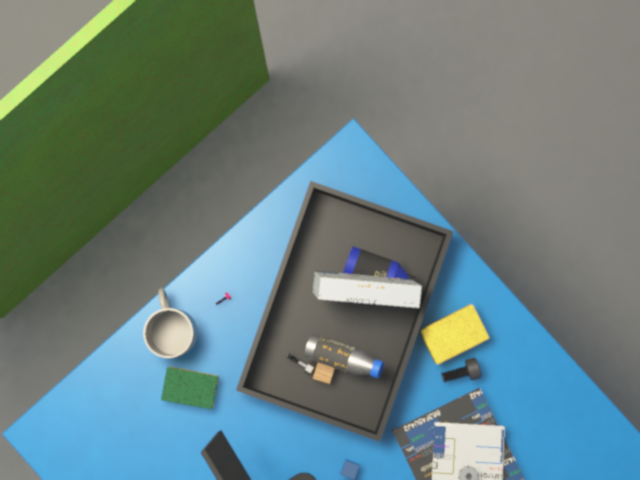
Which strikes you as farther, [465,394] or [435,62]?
[435,62]

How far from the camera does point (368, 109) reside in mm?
3123

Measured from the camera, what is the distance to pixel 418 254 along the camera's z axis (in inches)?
90.44

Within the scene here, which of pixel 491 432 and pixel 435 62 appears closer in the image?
pixel 491 432

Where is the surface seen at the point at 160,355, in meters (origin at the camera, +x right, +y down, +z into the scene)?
(-0.270, 0.195, 2.200)

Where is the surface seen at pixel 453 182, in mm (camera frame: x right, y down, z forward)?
(319, -138, 3114)

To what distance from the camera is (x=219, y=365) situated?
2289 mm

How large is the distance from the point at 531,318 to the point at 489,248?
0.820m

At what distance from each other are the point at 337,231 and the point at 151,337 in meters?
0.376

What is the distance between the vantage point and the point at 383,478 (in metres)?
2.278

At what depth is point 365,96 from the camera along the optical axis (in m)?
3.125

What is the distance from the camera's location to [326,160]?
2.309 metres

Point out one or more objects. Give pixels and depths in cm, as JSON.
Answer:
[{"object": "bolt", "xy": [464, 371], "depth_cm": 226.4}]

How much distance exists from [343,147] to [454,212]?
852 millimetres

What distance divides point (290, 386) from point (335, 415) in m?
0.094

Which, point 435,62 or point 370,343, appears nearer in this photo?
point 370,343

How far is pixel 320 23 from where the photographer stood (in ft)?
10.282

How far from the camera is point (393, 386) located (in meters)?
2.221
